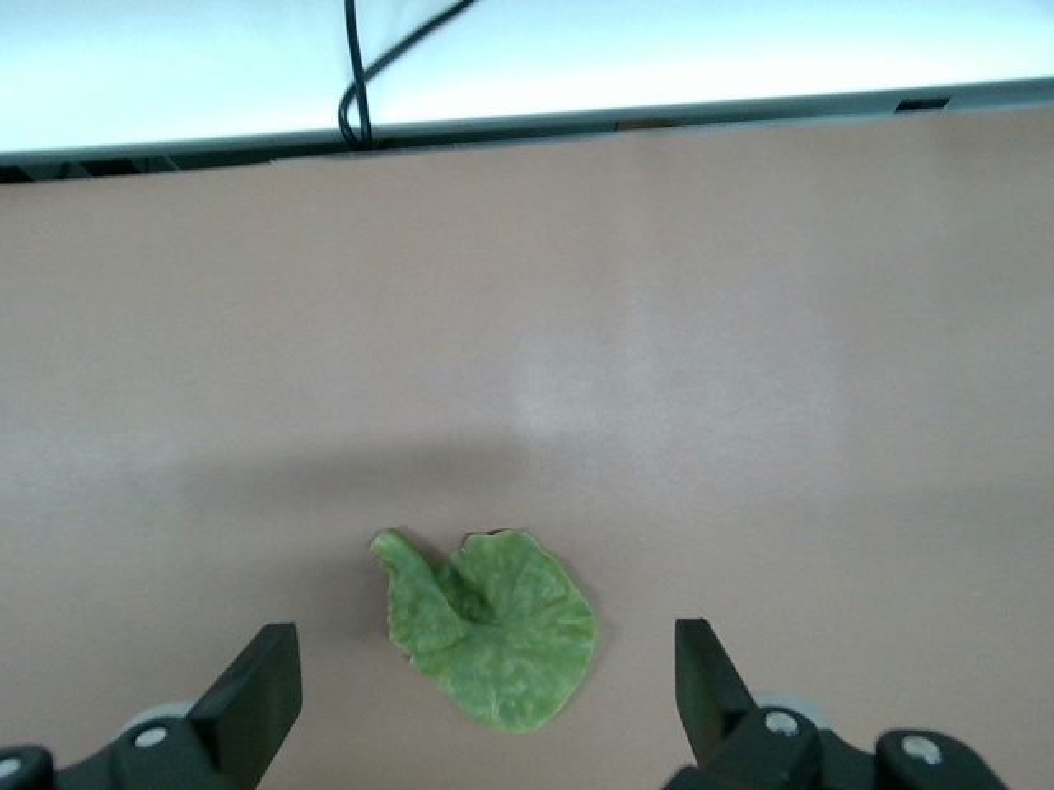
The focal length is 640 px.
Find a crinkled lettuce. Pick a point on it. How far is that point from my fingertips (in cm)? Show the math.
Where the fingertips would meet: at (489, 629), depth ≈ 16.4 cm
Crinkled lettuce: at (496, 624), depth ≈ 37.6 cm
Ahead = object depth - fingertip depth = 37.6 - 16.4 = 21.2 cm
Right of the fingertips ≈ -1.0 cm
Down from the fingertips ≈ 7.5 cm
Distance = √(ahead² + right² + down²) = √(21.2² + (-1.0)² + 7.5²) = 22.5 cm
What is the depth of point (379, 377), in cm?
39.0
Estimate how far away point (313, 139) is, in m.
0.406
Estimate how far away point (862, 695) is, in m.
0.375
